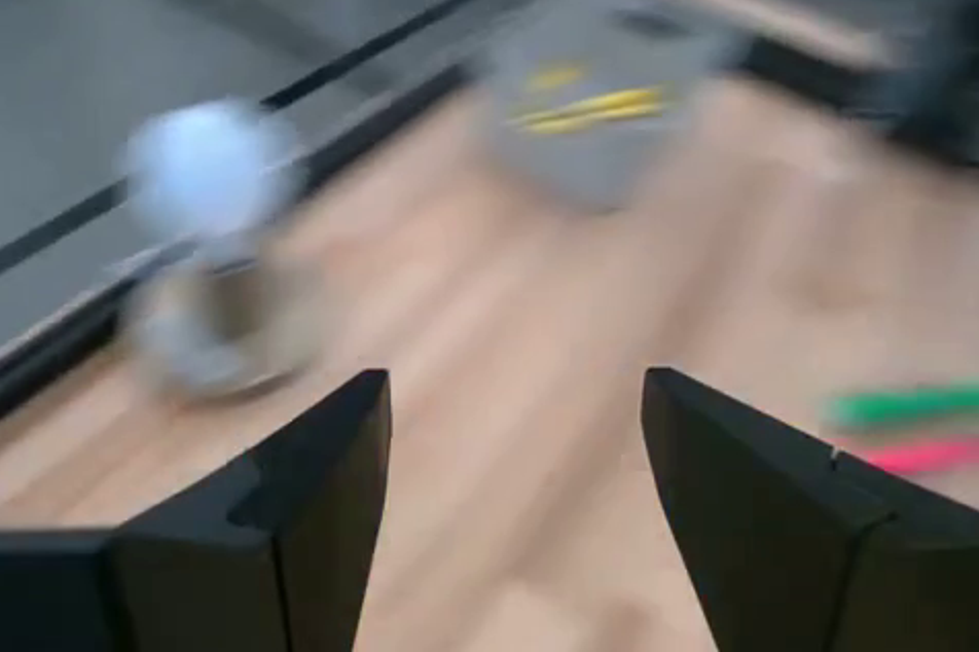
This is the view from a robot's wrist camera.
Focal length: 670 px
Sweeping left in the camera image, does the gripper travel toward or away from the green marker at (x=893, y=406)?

away from

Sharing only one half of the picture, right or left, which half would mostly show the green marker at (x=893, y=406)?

right

